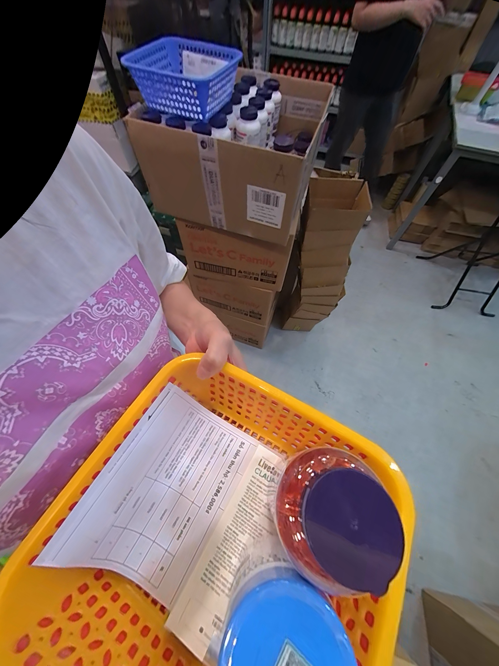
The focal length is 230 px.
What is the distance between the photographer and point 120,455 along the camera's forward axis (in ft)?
0.633

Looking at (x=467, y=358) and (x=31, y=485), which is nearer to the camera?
(x=31, y=485)

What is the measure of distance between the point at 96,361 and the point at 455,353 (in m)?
2.012

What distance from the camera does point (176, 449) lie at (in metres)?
0.234

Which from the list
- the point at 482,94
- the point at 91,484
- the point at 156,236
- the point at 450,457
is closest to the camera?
the point at 91,484

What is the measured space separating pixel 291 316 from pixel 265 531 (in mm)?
1227

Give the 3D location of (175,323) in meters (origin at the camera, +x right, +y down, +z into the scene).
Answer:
(-0.097, -0.013, 0.302)

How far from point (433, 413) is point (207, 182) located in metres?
1.609

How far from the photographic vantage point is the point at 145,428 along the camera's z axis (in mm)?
206

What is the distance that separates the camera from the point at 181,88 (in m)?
0.498

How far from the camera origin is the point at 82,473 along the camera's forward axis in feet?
0.580

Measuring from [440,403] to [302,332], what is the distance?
89.6 cm

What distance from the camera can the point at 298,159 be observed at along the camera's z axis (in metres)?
0.477

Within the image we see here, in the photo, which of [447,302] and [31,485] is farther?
[447,302]

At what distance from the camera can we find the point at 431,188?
170.9 centimetres

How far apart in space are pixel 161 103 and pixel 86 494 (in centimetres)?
75.2

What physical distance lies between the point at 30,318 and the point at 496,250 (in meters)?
2.565

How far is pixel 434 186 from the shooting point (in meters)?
1.677

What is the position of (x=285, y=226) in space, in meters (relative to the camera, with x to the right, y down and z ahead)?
(0.099, -0.290, 0.630)

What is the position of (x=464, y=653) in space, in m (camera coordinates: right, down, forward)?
(0.717, 1.067, 0.770)

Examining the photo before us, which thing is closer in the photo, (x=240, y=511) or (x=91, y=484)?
(x=91, y=484)

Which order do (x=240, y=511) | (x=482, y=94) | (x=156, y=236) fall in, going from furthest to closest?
(x=482, y=94) > (x=156, y=236) > (x=240, y=511)

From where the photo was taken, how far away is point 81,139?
0.597 feet
